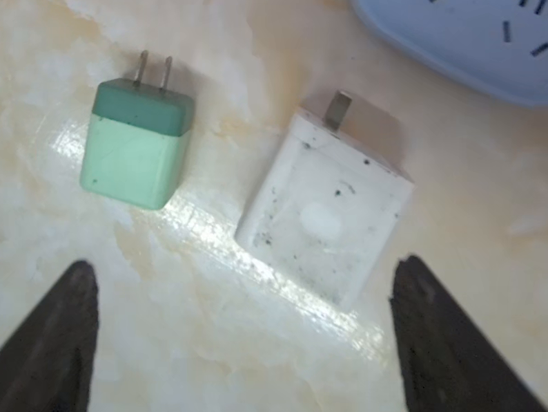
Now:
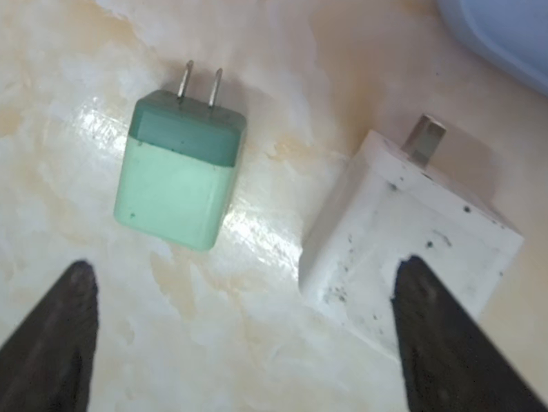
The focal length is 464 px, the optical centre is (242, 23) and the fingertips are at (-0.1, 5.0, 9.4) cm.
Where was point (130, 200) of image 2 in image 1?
[93, 168]
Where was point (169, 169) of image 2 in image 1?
[125, 139]
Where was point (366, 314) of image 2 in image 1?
[288, 255]
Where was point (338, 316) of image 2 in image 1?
[267, 260]
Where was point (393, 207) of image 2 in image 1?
[307, 162]
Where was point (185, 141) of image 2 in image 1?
[138, 115]
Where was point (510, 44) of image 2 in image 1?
[398, 27]
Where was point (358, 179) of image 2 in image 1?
[281, 142]
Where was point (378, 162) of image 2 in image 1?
[296, 127]
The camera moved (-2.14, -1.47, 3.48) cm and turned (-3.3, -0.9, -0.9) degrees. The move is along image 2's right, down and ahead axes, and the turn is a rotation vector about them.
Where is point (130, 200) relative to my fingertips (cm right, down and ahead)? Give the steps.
Same point in image 1: (93, 168)
Lens distortion: small
Corrected for the turn = (93, 168) rotated by (3.3, 0.9, 0.9) degrees = (101, 136)
Disparity in y = 136 - 200 = -64 px
Pixels from centre = 136 - 23 = 113 px
Depth = (focal length * move down - pixels from centre * move ahead) / disparity = (464 * (-1.47) - 113 * 3.48) / (-64) = (-682.08 - 393.24) / (-64) = -1075.32 / (-64) = 16.8 cm
Right of the camera: about -4.1 cm
Down from the camera: about 6.0 cm
Offset = (right, down, depth) - fingertips = (-4.1, 6.0, 16.8) - (-0.1, 5.0, 9.4) = (-4.0, 1.0, 7.4) cm
Between the fingers? no
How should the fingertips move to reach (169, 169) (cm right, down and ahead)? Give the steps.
Same point in image 1: (125, 139)
Lens distortion: small
Corrected for the turn = (125, 139) rotated by (3.3, 0.9, 0.9) degrees = (133, 109)
Disparity in y = 109 - 169 = -60 px
Pixels from centre = 109 - 23 = 86 px
Depth = (focal length * move down - pixels from centre * move ahead) / disparity = (464 * (-1.47) - 86 * 3.48) / (-60) = (-682.08 - 299.28) / (-60) = -981.36 / (-60) = 16.4 cm
Right of the camera: about -2.6 cm
Down from the camera: about 4.8 cm
Offset = (right, down, depth) - fingertips = (-2.6, 4.8, 16.4) - (-0.1, 5.0, 9.4) = (-2.5, -0.2, 7.0) cm
Between the fingers? no
